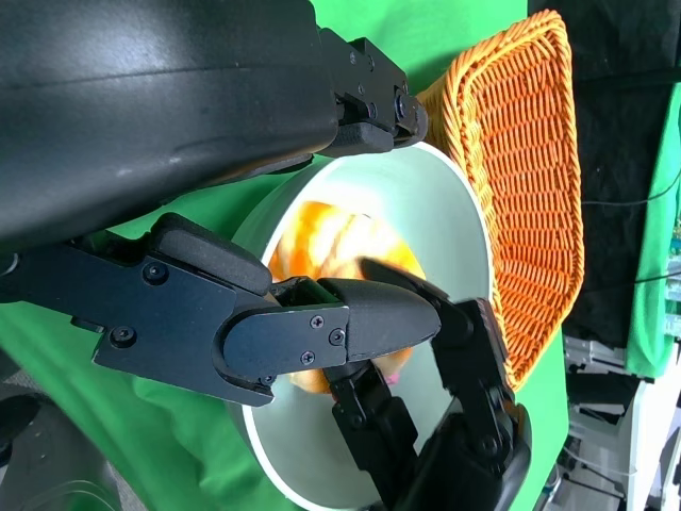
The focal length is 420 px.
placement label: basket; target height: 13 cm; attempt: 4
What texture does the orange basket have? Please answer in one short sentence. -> The orange basket has a woven, wicker-like texture.
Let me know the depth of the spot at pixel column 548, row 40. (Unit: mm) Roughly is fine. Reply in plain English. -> The depth of the spot at pixel column 548, row 40 is 352 mm.
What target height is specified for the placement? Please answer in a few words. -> 13 cm
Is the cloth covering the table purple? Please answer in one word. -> No
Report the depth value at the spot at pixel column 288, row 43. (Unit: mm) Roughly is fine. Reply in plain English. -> The distance from the camera to the spot at pixel column 288, row 43 is 83 mm.
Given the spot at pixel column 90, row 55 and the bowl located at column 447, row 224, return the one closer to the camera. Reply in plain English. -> When the spot at pixel column 90, row 55 and the bowl located at column 447, row 224 are compared by distance to the camera, the closer is the spot at pixel column 90, row 55.
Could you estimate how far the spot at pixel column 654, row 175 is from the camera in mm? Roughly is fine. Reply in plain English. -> The spot at pixel column 654, row 175 has a depth from the camera of 745 mm.
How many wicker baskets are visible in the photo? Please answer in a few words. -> One wicker basket
